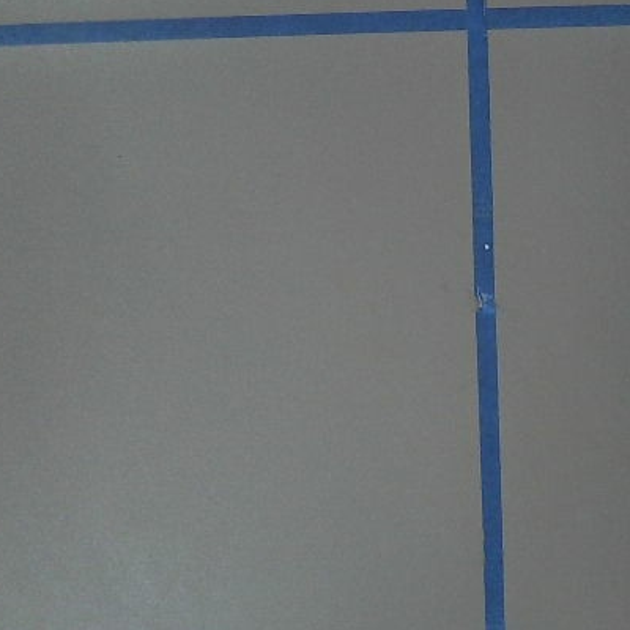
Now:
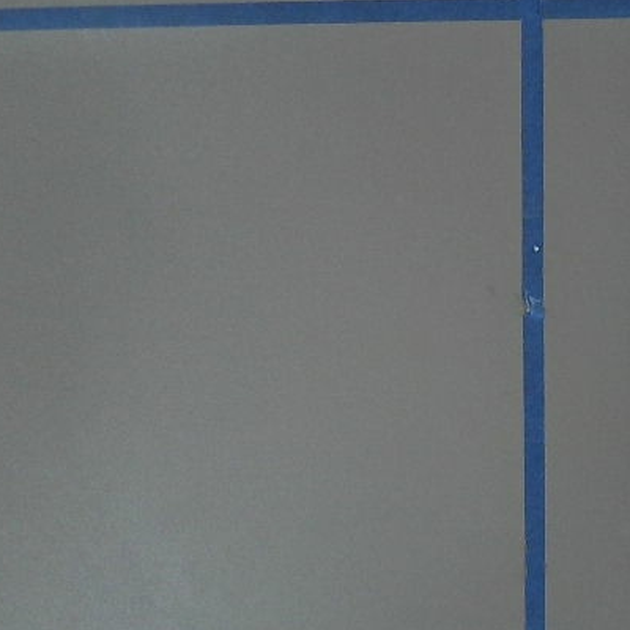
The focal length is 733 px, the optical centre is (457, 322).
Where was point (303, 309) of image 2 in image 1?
[263, 309]
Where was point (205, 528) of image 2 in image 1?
[170, 525]
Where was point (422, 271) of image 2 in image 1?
[378, 270]
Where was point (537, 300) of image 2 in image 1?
[489, 295]
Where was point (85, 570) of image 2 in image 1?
[52, 570]
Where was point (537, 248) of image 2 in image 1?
[488, 246]
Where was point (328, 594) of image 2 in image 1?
[291, 588]
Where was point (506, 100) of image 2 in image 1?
[454, 105]
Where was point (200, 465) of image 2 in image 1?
[164, 463]
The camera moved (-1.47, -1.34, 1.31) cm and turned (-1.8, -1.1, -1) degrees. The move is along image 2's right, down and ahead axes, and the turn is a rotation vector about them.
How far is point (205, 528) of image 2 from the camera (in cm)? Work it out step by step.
Match in image 1: (170, 525)
Lens distortion: small
With the camera's turn undone = (170, 525) rotated by (1.8, 1.1, 1) degrees = (185, 494)
Disparity in y = 494 − 528 = -34 px
Pixels from centre = 494 − 322 = 172 px
Depth = (focal length × move down − pixels from centre × move ahead) / disparity = (733 × (-1.34) − 172 × 1.31) / (-34) = (-982.22 − 225.32) / (-34) = -1207.54 / (-34) = 35.5 cm
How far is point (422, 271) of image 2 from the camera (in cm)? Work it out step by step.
Match in image 1: (378, 270)
Lens distortion: small
With the camera's turn undone = (378, 270) rotated by (1.8, 1.1, 1) degrees = (393, 246)
Disparity in x = 393 − 422 = -29 px
Pixels from centre = 393 − 457 = -64 px
Depth = (focal length × move right − pixels from centre × move ahead) / disparity = (733 × (-1.47) − (-64) × 1.31) / (-29) = (-1077.51 − (-83.84)) / (-29) = -993.67 / (-29) = 34.3 cm
